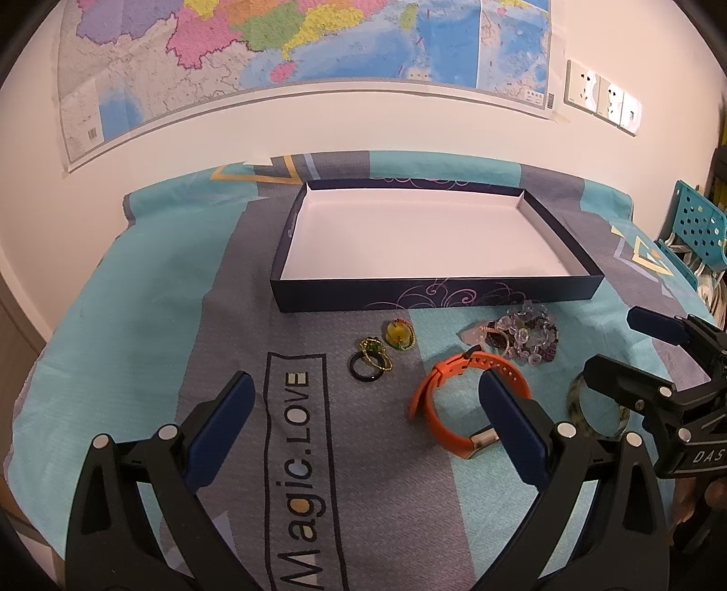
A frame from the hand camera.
please estimate depth for the surface at (564,312)
(a) 8.1 inches
(b) 5.1 inches
(a) 8.1 inches

Work out whether the surface at (579,164) or the surface at (210,277) is the more distant one.
(a) the surface at (210,277)
(b) the surface at (579,164)
(b) the surface at (579,164)

Let me know whether the surface at (394,83) is farther from the camera than 7 inches.
(a) Yes
(b) No
(a) Yes

Now determine: the surface at (372,327) or the surface at (285,159), which is farther from the camera?
(a) the surface at (285,159)
(b) the surface at (372,327)
(a) the surface at (285,159)

